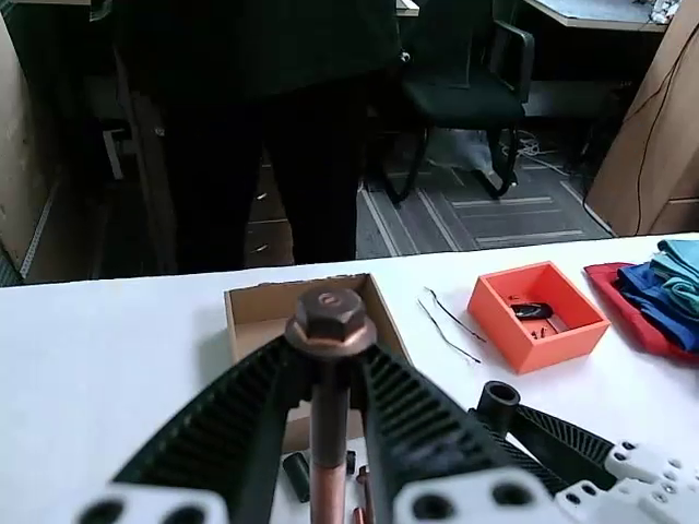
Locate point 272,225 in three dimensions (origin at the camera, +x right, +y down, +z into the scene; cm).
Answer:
(-21.2, -9.8, 135.8)

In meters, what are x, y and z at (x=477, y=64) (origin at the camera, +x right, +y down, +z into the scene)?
(0.489, -0.748, 1.887)

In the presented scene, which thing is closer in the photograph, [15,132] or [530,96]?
[15,132]

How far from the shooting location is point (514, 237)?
5.653 ft

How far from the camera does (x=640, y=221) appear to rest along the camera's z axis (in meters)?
1.740

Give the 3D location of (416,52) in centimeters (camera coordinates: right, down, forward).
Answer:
(23.3, -72.3, 171.8)

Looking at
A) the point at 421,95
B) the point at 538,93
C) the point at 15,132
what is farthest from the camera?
the point at 538,93

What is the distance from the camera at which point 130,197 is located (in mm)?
1716

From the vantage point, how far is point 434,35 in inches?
67.28

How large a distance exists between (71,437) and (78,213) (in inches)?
49.59

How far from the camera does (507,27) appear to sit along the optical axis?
5.679ft

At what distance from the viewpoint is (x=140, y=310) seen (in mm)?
509

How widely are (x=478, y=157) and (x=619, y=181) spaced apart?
52.6 centimetres

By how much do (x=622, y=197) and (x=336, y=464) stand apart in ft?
6.384

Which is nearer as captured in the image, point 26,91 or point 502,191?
point 26,91

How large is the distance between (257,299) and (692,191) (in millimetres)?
1716

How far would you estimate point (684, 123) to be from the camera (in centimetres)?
155.3

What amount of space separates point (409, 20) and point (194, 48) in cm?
119.4

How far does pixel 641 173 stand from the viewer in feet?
5.613

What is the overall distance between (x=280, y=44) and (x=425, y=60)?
119.9 cm

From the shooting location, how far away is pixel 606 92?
7.261 feet

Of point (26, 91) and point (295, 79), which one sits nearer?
point (295, 79)

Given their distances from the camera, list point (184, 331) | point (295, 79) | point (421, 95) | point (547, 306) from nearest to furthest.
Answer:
point (184, 331) → point (547, 306) → point (295, 79) → point (421, 95)
